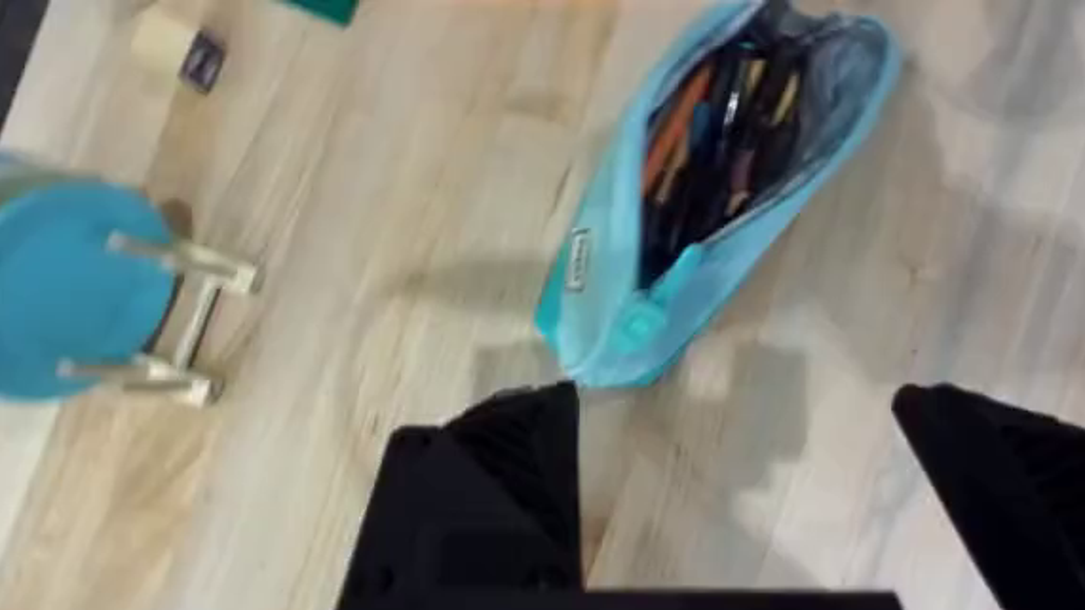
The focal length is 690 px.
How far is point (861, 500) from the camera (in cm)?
40.0
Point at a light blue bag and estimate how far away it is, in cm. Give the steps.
Position in the image: (618, 329)
Edge pixels: (623, 112), (773, 240)
Size in pixels = √((773 − 623)² + (240 − 112)²) = 197 px
Physical size ≈ 9.1 cm
Depth = focal length × physical size ÷ size in pixels = 690 × 9.1 ÷ 197 = 31.9 cm
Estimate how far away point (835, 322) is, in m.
0.402
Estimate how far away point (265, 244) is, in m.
0.398
